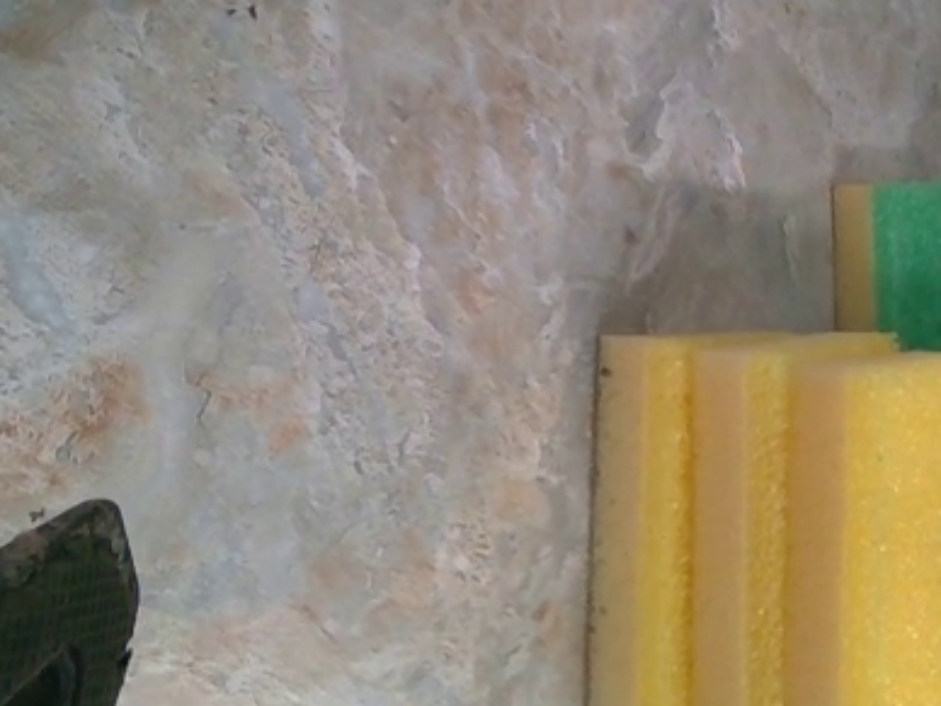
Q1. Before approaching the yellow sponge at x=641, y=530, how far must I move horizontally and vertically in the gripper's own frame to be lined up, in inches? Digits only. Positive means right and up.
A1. 0.5, -3.7

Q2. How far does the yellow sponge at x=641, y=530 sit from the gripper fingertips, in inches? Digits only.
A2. 5.3

